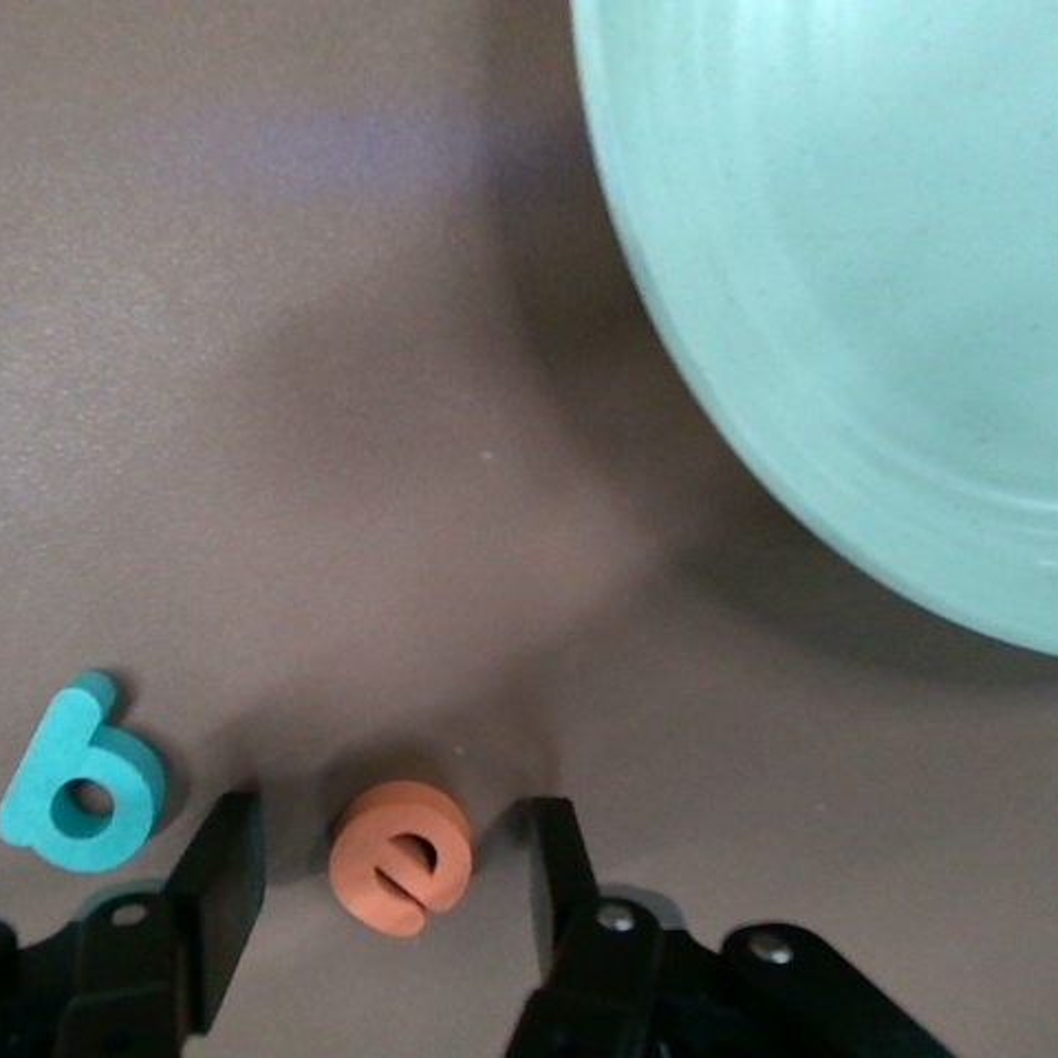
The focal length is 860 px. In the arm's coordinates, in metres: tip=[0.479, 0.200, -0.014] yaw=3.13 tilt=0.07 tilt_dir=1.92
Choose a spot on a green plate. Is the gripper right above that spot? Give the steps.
Green plate: pixel (891, 287)
Going straight down, the gripper lands at: (401, 842)
Error right in the picture ≈ 0.081 m
Error up in the picture ≈ 0.101 m
Picture right, in the arm's axes = (cos(yaw), sin(yaw)) = (cos(3.13), sin(3.13)) = (-1.000, 0.012)
Picture up, in the arm's axes = (-sin(yaw), cos(yaw)) = (-0.012, -1.000)
Move = error right × picture right + error up × picture up = 0.081 × (-1.000, 0.012) + 0.101 × (-0.012, -1.000) = (-0.082, -0.100) m
Target = tip + move = (0.479, 0.200) + (-0.082, -0.100) = (0.397, 0.100) m
Distance to move = √((-0.082)² + (-0.100)²) = 0.129 m
Lined up (within 0.02 m)? 0.129 ≥ 0.02, so no
